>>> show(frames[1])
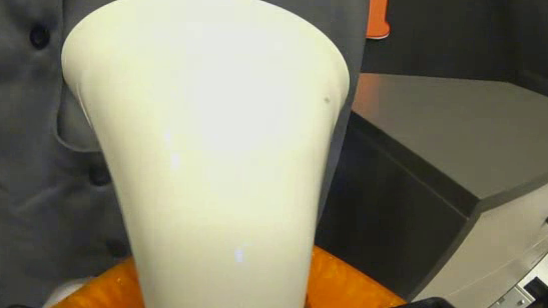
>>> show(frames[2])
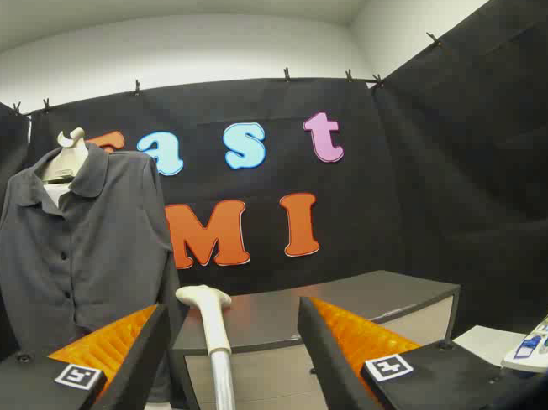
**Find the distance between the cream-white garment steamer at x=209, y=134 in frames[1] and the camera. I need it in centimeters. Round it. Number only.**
8

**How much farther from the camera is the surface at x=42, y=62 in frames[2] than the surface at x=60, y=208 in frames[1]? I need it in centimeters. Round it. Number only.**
123

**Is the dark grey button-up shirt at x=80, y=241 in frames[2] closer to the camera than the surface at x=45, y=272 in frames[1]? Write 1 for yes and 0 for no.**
0

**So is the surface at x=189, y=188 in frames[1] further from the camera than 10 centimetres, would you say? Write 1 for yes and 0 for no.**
0

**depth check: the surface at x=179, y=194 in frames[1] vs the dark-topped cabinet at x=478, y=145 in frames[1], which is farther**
dark-topped cabinet at x=478, y=145 in frames[1]

